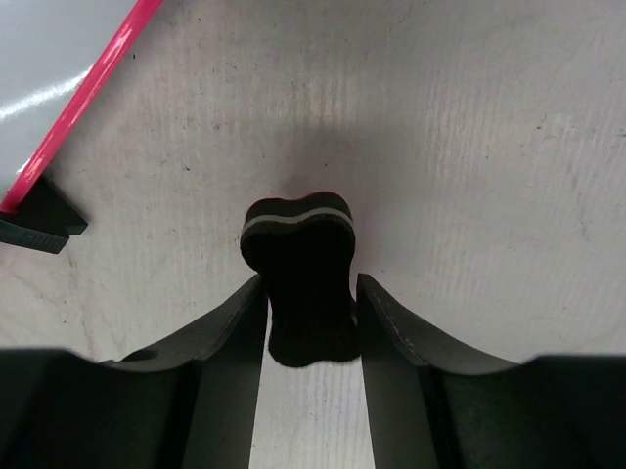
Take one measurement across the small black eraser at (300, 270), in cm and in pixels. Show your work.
Physical size: about 6.1 cm
Opposite edges: (292, 201), (312, 363)
Size in pixels = sqrt((312 - 292)^2 + (363 - 201)^2) = 163 px
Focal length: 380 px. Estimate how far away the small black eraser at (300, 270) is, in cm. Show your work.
Distance = focal length * physical size / size in pixels = 380 * 6.1 / 163 = 14.2 cm
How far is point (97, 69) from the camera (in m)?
0.132
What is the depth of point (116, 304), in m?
0.210
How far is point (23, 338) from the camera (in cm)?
23.1
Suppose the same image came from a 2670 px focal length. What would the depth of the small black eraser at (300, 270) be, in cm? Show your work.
Distance = focal length * physical size / size in pixels = 2670 * 6.1 / 163 = 99.9 cm
